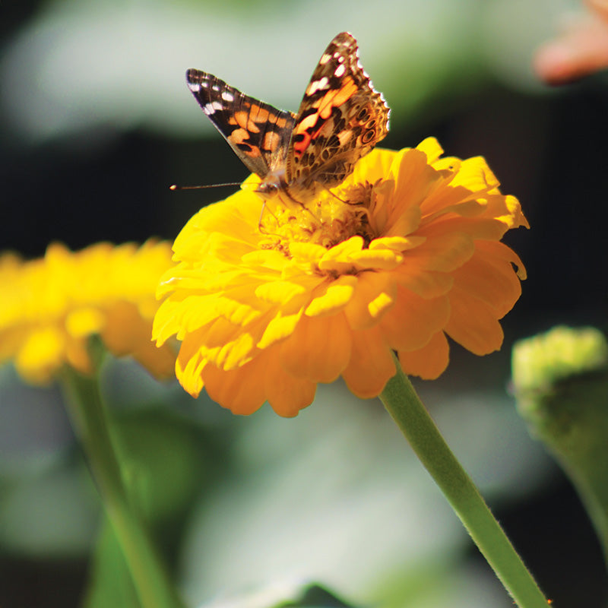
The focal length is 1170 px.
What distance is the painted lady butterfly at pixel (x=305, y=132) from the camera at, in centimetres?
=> 22.1 centimeters.
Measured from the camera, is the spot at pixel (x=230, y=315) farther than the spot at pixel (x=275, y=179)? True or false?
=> False.
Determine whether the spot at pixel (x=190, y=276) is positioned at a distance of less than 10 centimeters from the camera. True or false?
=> False.
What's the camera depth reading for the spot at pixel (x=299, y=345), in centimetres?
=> 18.2 centimeters.
